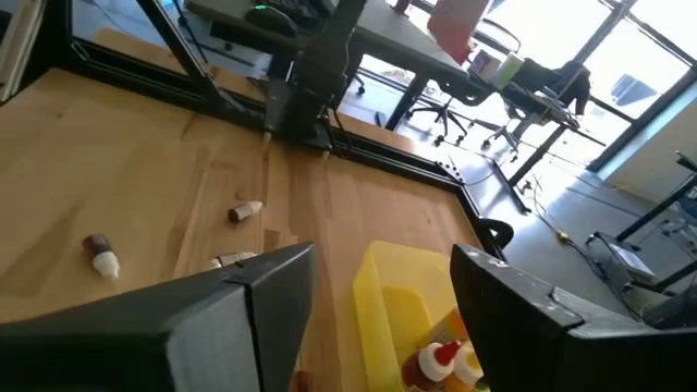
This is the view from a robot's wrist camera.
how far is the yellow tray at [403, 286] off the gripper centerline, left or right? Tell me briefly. 0.055 m right, more or less.
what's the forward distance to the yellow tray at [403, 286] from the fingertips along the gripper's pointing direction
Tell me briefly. Approximately 0.313 m.
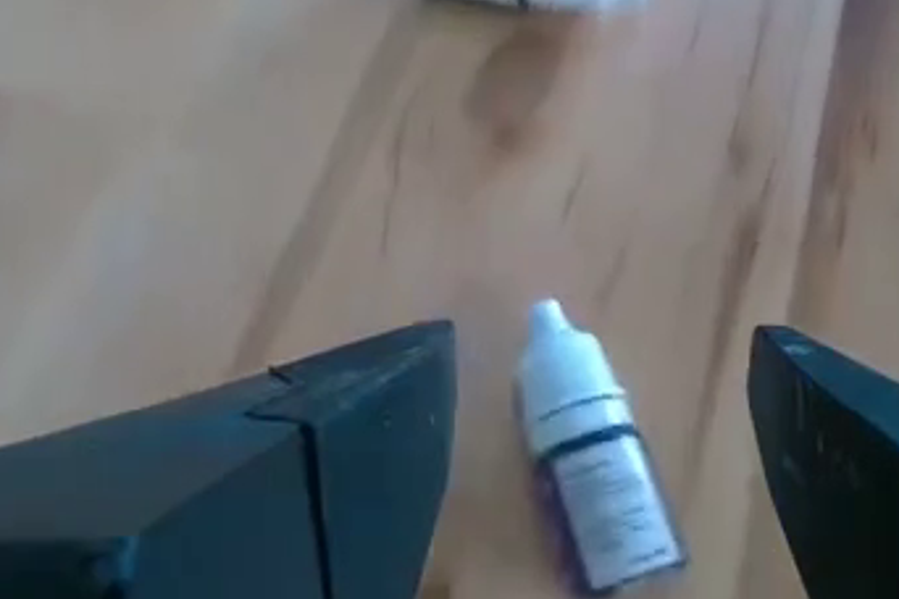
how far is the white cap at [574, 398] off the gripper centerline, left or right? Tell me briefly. 0.004 m left, more or less.
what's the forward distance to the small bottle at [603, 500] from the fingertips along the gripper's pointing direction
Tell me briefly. Approximately 0.009 m.
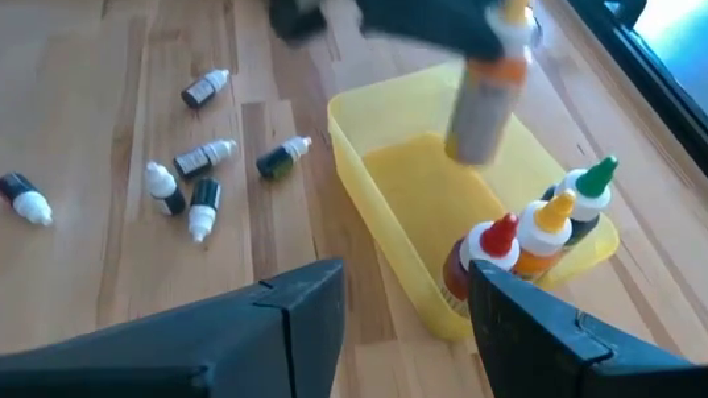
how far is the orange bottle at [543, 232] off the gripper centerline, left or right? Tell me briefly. 0.079 m right, more or less.
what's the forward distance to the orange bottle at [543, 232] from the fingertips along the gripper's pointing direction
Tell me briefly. Approximately 0.108 m.
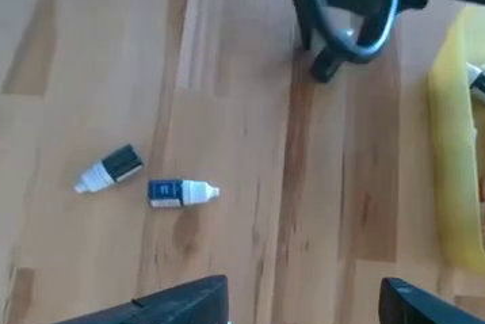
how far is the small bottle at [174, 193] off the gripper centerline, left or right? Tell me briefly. 0.076 m left, more or less.
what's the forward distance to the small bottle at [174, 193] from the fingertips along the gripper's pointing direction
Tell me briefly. Approximately 0.192 m.
